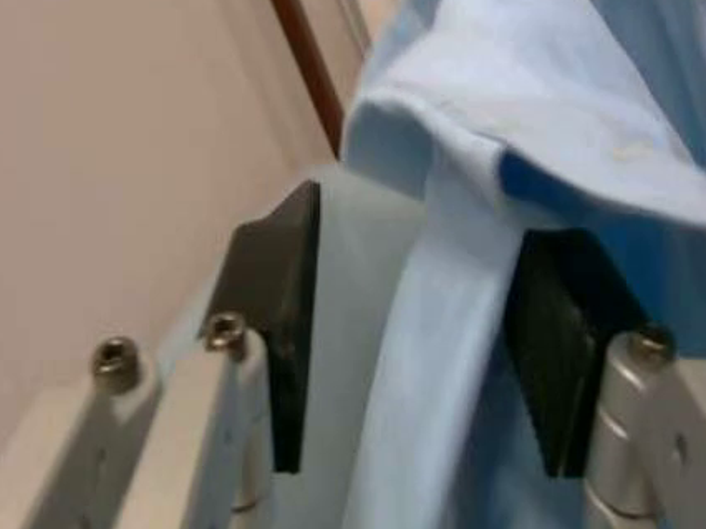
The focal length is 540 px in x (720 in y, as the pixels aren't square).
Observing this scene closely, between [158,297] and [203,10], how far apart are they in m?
0.385

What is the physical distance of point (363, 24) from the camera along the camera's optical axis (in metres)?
1.322

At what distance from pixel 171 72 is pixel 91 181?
0.659ft

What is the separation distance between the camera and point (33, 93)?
63.8 cm

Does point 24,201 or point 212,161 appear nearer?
point 24,201

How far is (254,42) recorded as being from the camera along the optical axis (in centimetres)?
98.3

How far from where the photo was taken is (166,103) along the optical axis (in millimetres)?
797

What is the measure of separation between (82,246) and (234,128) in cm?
31.8

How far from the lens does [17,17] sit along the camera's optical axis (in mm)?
638

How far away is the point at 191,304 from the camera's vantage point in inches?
30.41

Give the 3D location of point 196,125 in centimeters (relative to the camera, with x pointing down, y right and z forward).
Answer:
(-16.4, -24.6, 83.8)

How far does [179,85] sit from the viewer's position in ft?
2.700

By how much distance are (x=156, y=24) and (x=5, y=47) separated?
23.1cm

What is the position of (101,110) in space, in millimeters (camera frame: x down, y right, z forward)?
(-154, -334, 709)

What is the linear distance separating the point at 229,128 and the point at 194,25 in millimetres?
136

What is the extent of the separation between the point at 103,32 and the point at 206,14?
0.207 metres

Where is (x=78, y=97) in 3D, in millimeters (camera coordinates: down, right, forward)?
(-162, -353, 685)

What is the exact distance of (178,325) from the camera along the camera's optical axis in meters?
0.746

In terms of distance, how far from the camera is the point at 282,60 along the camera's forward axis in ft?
3.431
